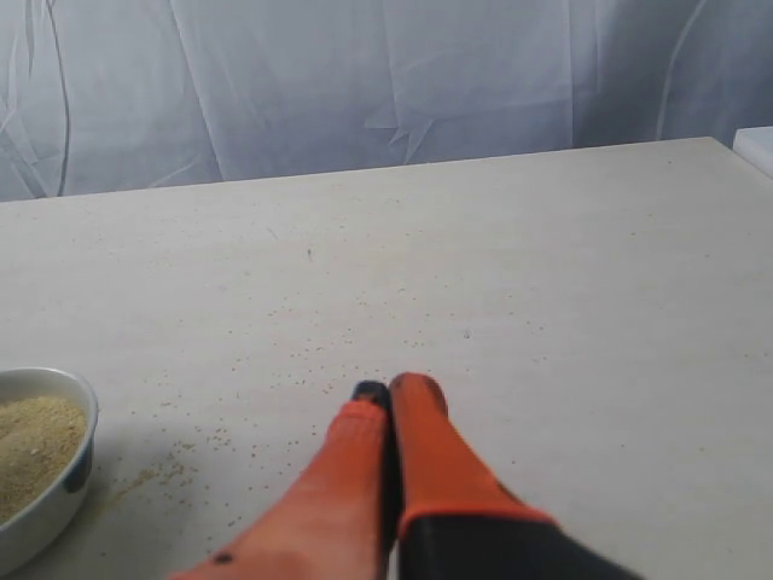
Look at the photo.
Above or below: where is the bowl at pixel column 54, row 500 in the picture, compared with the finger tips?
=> below
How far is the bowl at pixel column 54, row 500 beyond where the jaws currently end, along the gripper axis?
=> around 0.117 m
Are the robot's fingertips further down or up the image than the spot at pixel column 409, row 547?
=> up
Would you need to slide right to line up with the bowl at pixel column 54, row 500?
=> no
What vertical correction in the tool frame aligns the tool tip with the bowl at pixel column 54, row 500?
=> down: 0.118 m
